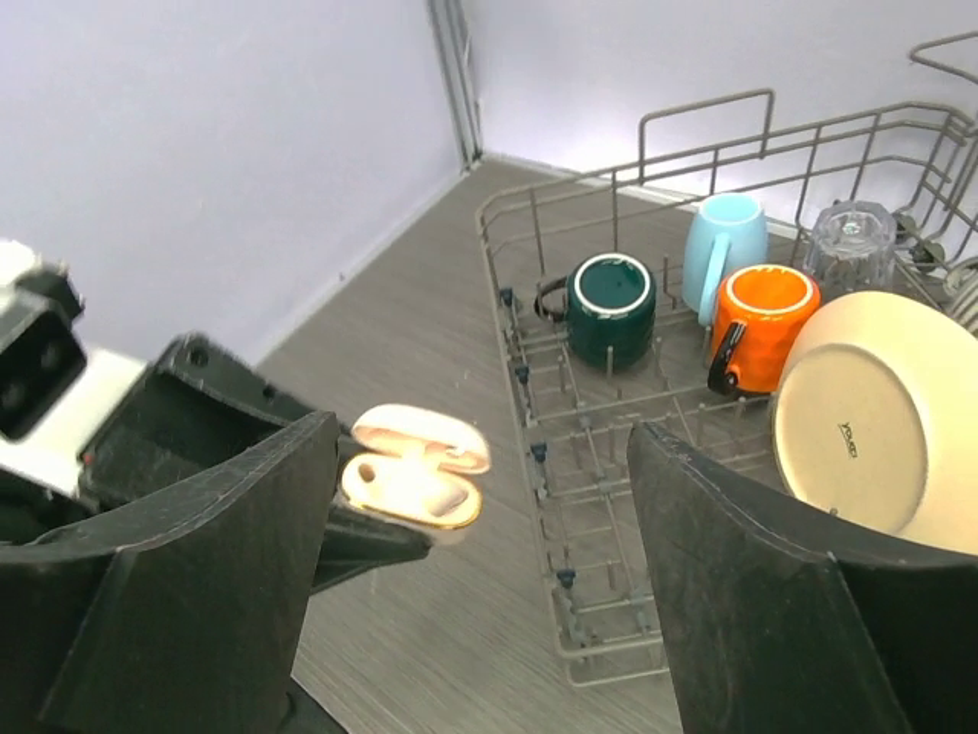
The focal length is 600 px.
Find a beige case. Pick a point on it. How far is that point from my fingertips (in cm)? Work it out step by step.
Where the fingertips would meet: pixel (480, 438), depth ~ 14.9 cm
Beige case: pixel (408, 482), depth ~ 22.3 cm
Forward = object depth - fingertip depth = 22.3 - 14.9 = 7.4 cm
Right of the fingertips ~ -2.8 cm
Down from the fingertips ~ 2.5 cm
Straight-line distance = sqrt(forward**2 + right**2 + down**2) = sqrt(7.4**2 + (-2.8)**2 + 2.5**2) = 8.3 cm
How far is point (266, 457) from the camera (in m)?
0.113
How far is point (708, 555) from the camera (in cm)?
9.6
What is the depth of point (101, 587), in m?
0.061
